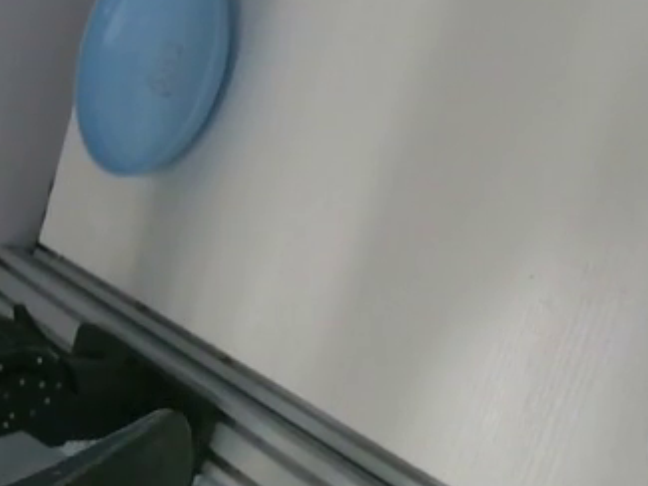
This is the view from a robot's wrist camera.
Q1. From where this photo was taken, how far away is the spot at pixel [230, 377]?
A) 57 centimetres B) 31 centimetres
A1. A) 57 centimetres

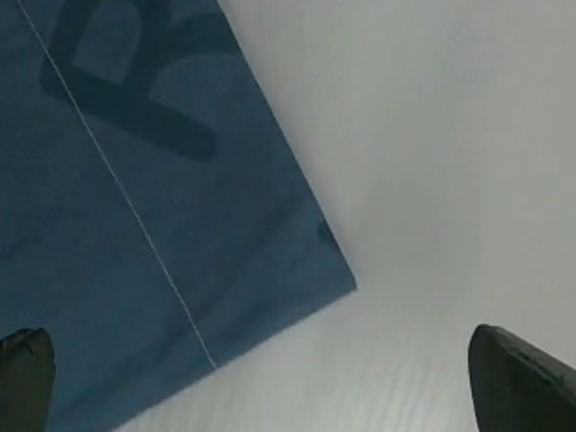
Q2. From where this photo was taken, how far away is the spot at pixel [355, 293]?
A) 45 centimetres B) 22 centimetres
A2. B) 22 centimetres

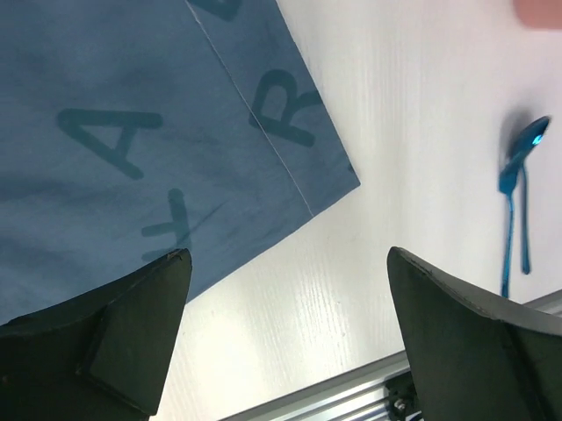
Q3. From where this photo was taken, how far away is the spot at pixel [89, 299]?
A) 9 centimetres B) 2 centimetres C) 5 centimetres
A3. A) 9 centimetres

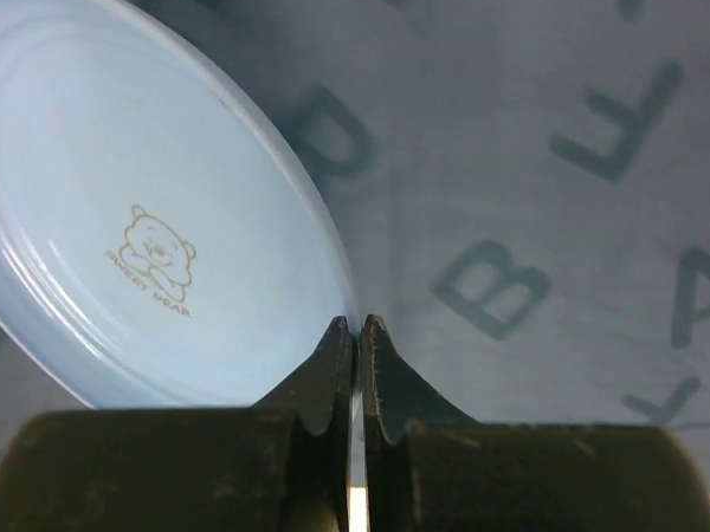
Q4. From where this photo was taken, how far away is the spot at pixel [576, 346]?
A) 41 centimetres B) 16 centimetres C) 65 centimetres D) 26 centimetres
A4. D) 26 centimetres

